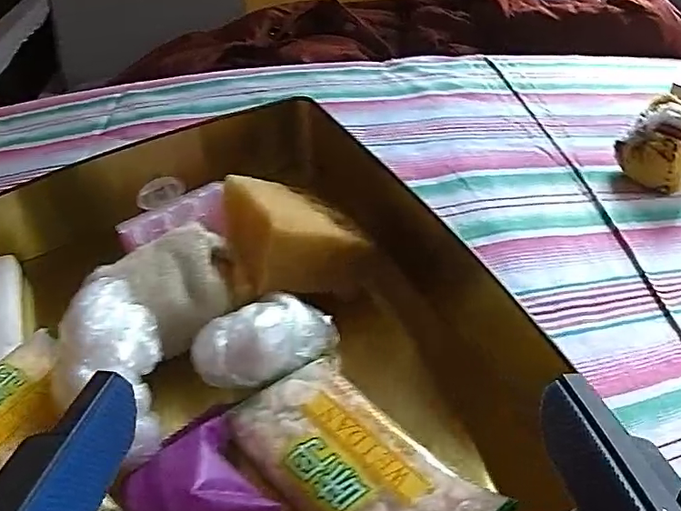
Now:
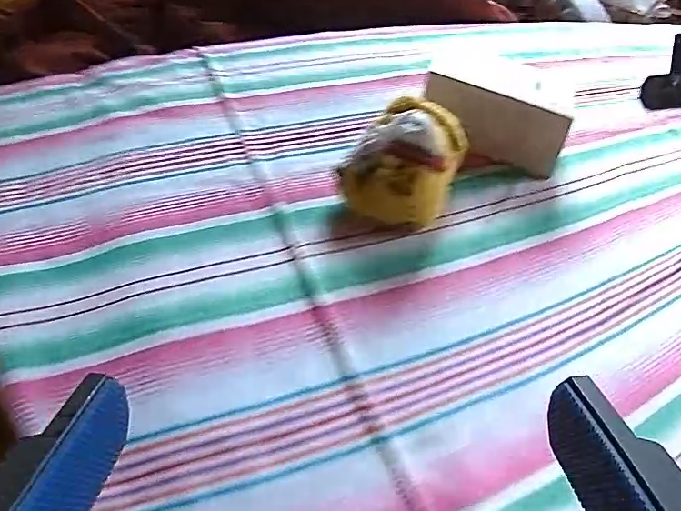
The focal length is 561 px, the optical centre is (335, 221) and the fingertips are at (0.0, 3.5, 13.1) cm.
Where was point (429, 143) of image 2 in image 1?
out of view
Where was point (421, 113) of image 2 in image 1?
[678, 105]
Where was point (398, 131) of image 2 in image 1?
[664, 116]
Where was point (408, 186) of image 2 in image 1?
[672, 155]
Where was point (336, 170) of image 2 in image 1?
[615, 145]
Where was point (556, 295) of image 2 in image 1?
out of view
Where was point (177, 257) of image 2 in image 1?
[508, 189]
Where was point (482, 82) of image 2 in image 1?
out of view
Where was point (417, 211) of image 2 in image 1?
[673, 177]
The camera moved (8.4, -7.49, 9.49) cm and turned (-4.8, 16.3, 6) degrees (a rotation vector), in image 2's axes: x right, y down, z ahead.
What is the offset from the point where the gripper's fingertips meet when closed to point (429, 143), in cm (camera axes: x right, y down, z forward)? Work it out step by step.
In image 1: out of view, so can't triangulate
Depth ≈ 27.4 cm
Right of the camera = (x − centre x) × depth / focal length = (429 − 335) × 27.4 / 561 = 4.6 cm
Down from the camera = (y − centre y) × depth / focal length = (143 − 221) × 27.4 / 561 = -3.8 cm
From the fingertips = (right, down, depth) − fingertips = (4.6, -3.8, 27.4) − (0.0, 3.5, 13.1) = (4.6, -7.3, 14.3) cm
Between the fingers? no
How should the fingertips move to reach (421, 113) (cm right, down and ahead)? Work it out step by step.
In image 1: (678, 105)
Lens distortion: too large to triangulate
Depth ≈ 27.8 cm
Right of the camera ≈ 4.4 cm
Down from the camera ≈ -5.5 cm
From the fingertips = (right, down, depth) − fingertips = (4.4, -5.5, 27.8) − (0.0, 3.5, 13.1) = (4.4, -9.0, 14.7) cm
Between the fingers? no
